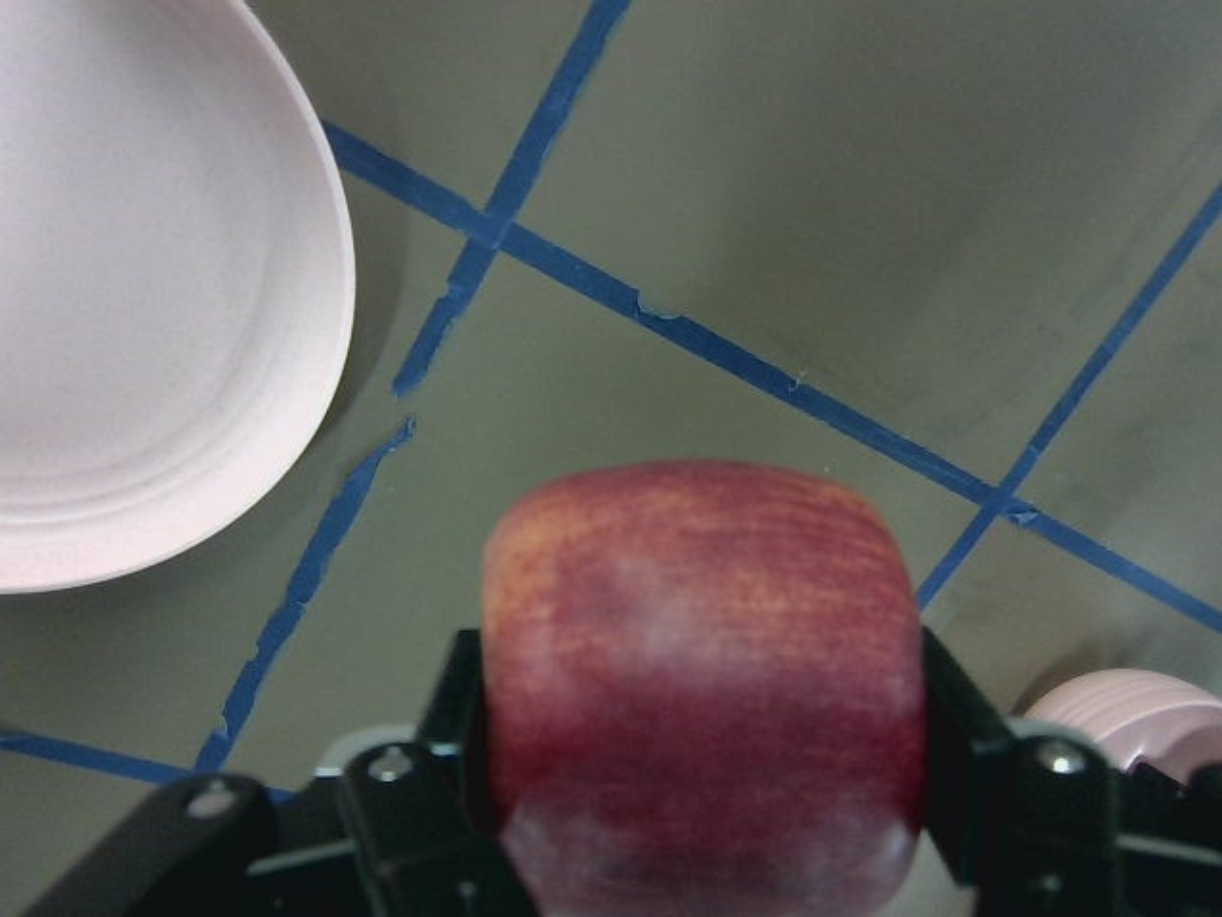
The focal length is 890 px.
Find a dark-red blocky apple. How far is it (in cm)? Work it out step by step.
Location: (707, 686)
Endpoints: (487, 688), (923, 688)
Apparent span = 923 − 487 = 436 px
Physical span ≈ 6.3 cm
Distance = focal length × physical span ÷ apparent span = 890 × 6.3 ÷ 436 = 12.9 cm
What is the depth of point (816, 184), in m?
0.300
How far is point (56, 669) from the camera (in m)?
0.307
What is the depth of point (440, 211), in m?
0.274
